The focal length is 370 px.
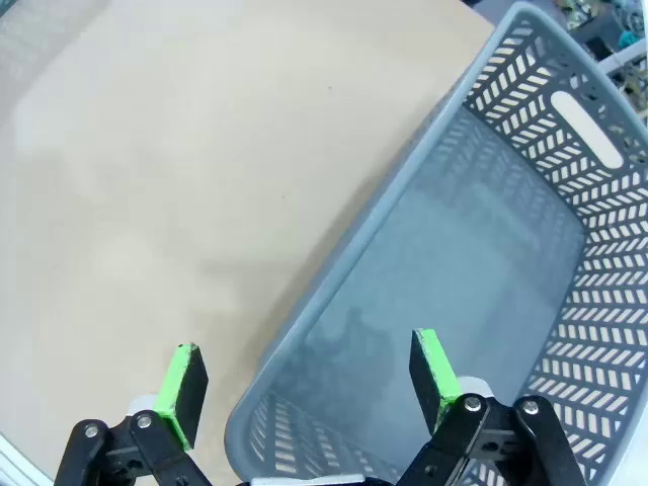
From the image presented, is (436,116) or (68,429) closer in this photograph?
(436,116)

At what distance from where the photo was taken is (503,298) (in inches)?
10.89

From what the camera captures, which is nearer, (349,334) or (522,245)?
(349,334)

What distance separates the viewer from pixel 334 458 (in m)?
0.19

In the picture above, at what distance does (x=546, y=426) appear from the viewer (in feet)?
0.25

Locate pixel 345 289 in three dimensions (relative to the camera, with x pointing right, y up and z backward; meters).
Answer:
(0.015, -0.025, -0.252)

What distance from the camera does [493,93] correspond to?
257mm

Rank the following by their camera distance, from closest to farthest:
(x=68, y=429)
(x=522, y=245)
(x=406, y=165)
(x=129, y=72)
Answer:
(x=406, y=165) → (x=68, y=429) → (x=129, y=72) → (x=522, y=245)

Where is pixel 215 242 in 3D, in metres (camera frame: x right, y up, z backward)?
(-0.074, 0.007, -0.245)

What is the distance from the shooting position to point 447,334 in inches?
10.37

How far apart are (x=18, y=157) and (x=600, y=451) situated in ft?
1.57

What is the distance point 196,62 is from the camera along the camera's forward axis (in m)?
0.26

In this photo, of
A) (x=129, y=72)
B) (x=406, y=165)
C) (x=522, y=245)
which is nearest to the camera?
(x=406, y=165)

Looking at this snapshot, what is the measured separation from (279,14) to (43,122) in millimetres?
222

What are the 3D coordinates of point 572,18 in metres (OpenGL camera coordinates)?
(1.595, 1.500, -1.614)

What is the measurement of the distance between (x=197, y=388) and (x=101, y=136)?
21.8 centimetres

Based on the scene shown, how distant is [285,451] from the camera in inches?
6.03

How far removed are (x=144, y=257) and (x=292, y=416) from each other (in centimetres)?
14.5

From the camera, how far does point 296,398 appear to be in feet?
0.78

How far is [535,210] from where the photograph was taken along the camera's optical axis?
293mm

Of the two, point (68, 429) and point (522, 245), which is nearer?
point (68, 429)

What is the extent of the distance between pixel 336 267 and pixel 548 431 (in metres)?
0.09

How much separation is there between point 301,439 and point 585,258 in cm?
30.3
